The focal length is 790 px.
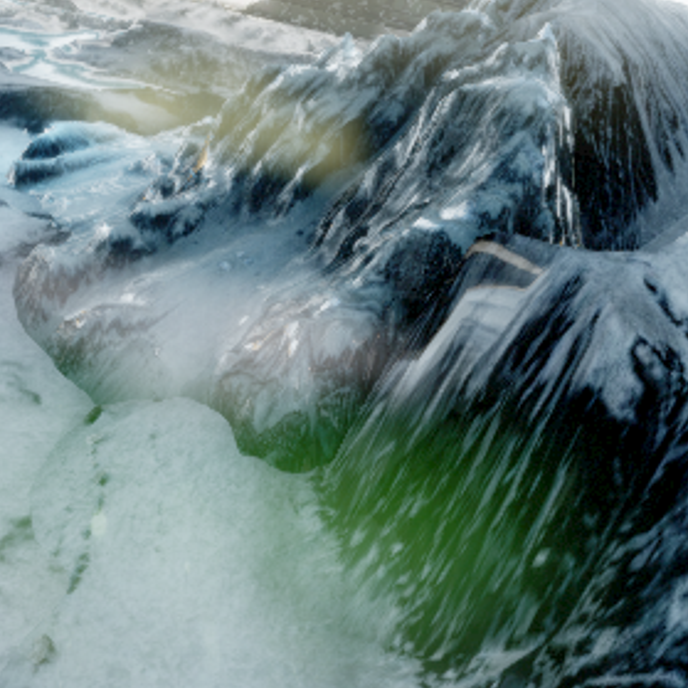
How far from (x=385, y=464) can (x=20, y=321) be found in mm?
4918

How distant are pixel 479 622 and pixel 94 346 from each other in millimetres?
4592

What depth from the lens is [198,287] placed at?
7.97 meters

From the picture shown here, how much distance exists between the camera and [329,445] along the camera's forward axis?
255 inches

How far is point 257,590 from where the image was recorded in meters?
5.79

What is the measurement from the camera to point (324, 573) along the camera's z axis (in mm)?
5779

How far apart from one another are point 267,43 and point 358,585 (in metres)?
31.5

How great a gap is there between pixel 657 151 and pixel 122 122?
11.1m

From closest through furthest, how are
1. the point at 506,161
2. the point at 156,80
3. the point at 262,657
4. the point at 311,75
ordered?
the point at 262,657 < the point at 506,161 < the point at 311,75 < the point at 156,80

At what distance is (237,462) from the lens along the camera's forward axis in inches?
260

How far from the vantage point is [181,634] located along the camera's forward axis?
212 inches

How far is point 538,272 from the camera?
5.14 metres

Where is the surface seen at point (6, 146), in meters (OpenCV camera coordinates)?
(-6.33, -3.67, 13.64)

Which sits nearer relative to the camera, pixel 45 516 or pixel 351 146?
pixel 45 516

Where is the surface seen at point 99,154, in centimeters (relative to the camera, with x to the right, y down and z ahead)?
(-420, -326, 1280)

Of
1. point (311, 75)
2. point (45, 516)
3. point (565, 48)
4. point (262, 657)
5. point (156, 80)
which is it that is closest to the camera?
point (262, 657)

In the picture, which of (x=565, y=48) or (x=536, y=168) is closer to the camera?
(x=536, y=168)

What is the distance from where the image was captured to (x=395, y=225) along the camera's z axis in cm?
700

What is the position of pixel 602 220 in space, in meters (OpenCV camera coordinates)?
(2.44, -1.26, 8.11)

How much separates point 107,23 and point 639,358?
100 feet

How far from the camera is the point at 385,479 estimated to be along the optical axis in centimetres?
568

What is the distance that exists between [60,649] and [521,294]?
3.65 metres

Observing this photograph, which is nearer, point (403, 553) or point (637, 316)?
point (637, 316)
